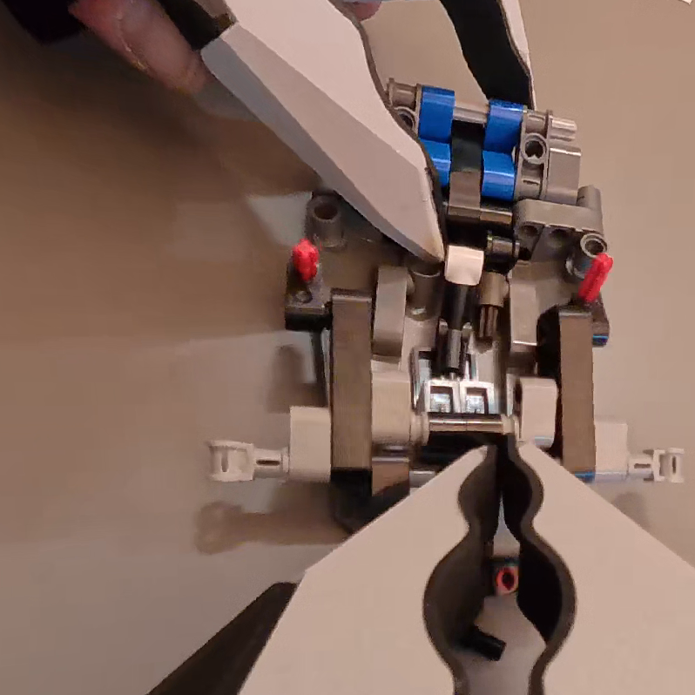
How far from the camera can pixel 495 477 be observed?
0.404 feet

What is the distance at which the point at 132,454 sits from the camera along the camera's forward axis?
165 mm

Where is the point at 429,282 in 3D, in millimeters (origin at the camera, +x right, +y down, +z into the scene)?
(21, -14, 180)

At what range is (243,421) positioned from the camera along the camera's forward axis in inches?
6.68

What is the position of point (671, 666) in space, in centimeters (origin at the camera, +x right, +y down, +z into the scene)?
(3.6, 3.6, 6.9)

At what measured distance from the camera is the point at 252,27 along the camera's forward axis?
0.147 metres

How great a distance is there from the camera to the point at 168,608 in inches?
5.82

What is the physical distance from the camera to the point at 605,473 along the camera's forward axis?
14.4cm

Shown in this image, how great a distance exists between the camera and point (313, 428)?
0.148 meters

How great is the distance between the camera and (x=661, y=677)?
0.068m

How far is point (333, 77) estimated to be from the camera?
0.509 feet

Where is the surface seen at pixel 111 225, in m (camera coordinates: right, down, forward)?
(-0.053, -0.025, 0.194)
